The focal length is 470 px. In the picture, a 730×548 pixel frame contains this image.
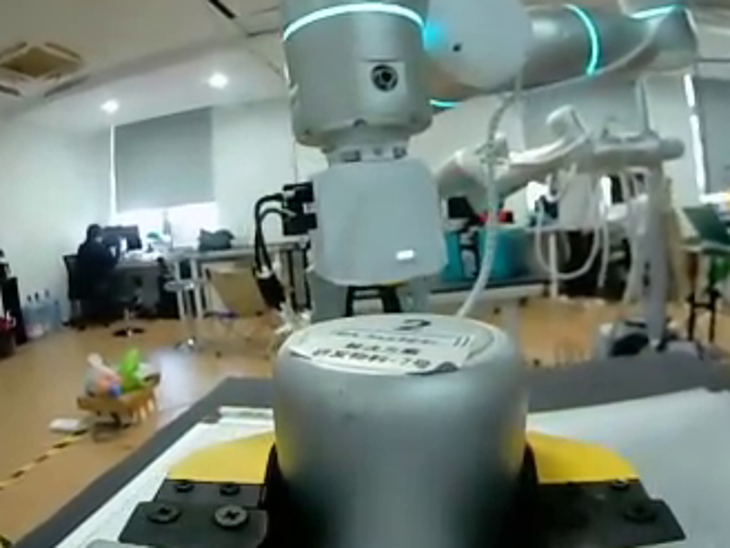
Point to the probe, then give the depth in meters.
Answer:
(400, 513), 0.073 meters

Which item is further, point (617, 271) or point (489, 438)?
point (617, 271)

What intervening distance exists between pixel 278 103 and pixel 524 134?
8.980ft

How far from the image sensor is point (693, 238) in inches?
78.39

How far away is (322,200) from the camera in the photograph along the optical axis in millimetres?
288

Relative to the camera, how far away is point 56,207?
4549mm

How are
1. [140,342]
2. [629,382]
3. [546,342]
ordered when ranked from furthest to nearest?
[140,342] → [546,342] → [629,382]

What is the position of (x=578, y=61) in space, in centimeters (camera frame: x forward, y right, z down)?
(43.8, 23.0, -23.2)

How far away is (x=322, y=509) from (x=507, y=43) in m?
0.353

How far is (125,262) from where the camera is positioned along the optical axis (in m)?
4.832

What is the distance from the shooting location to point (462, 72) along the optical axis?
33.3 centimetres

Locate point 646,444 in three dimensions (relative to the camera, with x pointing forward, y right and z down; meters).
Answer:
(0.344, 0.244, 0.158)

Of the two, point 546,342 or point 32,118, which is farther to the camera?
point 32,118

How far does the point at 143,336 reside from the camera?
13.987ft

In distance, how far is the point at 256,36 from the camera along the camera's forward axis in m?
3.548

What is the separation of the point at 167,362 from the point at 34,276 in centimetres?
237.8

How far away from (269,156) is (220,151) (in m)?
0.584

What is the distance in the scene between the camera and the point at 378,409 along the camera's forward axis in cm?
7.2
